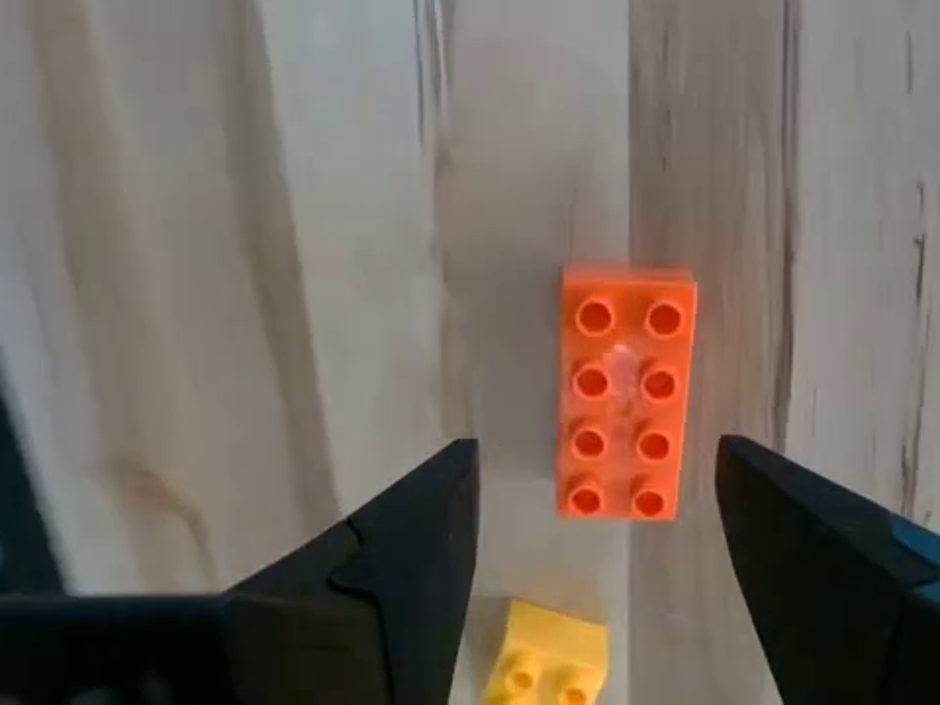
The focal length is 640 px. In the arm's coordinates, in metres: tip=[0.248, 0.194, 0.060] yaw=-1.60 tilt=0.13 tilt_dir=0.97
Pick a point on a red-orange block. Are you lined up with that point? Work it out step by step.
Red-orange block: pixel (629, 392)
Spot straight below the gripper: (608, 378)
Gap right in the picture ≈ 0.005 m
Gap up in the picture ≈ -0.004 m
Picture right, in the arm's axes = (cos(yaw), sin(yaw)) = (cos(-1.60), sin(-1.60)) = (-0.029, -1.000)
Picture up, in the arm's axes = (-sin(yaw), cos(yaw)) = (1.000, -0.029)
Move = gap right * picture right + gap up * picture up = 0.005 * (-0.029, -1.000) + (-0.004) * (1.000, -0.029) = (-0.004, -0.005) m
New position = tip + move = (0.248, 0.194) + (-0.004, -0.005) = (0.244, 0.189) m
Distance to move = sqrt((-0.004)^2 + (-0.005)^2) = 0.006 m
Lined up (within 0.02 m)? 0.006 < 0.02, so yes
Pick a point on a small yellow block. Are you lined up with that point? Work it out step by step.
Small yellow block: pixel (543, 657)
Spot straight below the gripper: (608, 378)
Gap right in the picture ≈ -0.017 m
Gap up in the picture ≈ -0.090 m
Picture right, in the arm's axes = (cos(yaw), sin(yaw)) = (cos(-1.60), sin(-1.60)) = (-0.029, -1.000)
Picture up, in the arm's axes = (-sin(yaw), cos(yaw)) = (1.000, -0.029)
Move = gap right * picture right + gap up * picture up = -0.017 * (-0.029, -1.000) + (-0.090) * (1.000, -0.029) = (-0.090, 0.020) m
New position = tip + move = (0.248, 0.194) + (-0.090, 0.020) = (0.158, 0.214) m
Distance to move = sqrt((-0.090)^2 + 0.020^2) = 0.092 m
Lined up (within 0.02 m)? 0.092 >= 0.02, so no
